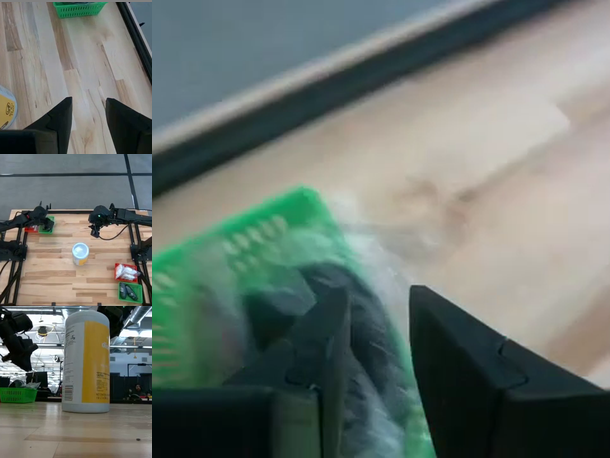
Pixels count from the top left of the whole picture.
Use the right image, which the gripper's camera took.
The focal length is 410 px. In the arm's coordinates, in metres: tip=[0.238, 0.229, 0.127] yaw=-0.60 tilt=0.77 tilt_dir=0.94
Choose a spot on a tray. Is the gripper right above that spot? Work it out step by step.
Tray: at (161, 312)
Going straight down, the gripper lands at: (366, 346)
Error right in the image: about -0.107 m
Error up in the image: about 0.024 m
Image right, in the arm's axes = (cos(yaw), sin(yaw)) = (cos(-0.60), sin(-0.60)) = (0.825, -0.565)
Image up, in the arm's axes = (-sin(yaw), cos(yaw)) = (0.565, 0.825)
Move = error right * image right + error up * image up = -0.107 * (0.825, -0.565) + 0.024 * (0.565, 0.825) = (-0.075, 0.080) m
Goal = tip + move = (0.238, 0.229) + (-0.075, 0.080) = (0.163, 0.309) m
Distance to move = sqrt((-0.075)^2 + 0.080^2) = 0.110 m
Lined up (within 0.02 m)? 0.110 >= 0.02, so no
